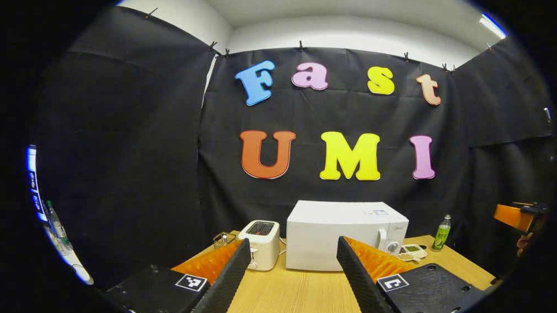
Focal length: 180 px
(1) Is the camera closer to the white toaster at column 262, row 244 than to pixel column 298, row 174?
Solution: Yep.
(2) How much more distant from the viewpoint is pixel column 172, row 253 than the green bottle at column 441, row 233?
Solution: 27.2 centimeters.
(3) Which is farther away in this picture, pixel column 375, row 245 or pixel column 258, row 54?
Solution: Pixel column 258, row 54.
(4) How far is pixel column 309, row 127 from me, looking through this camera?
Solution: 94.8 centimeters.
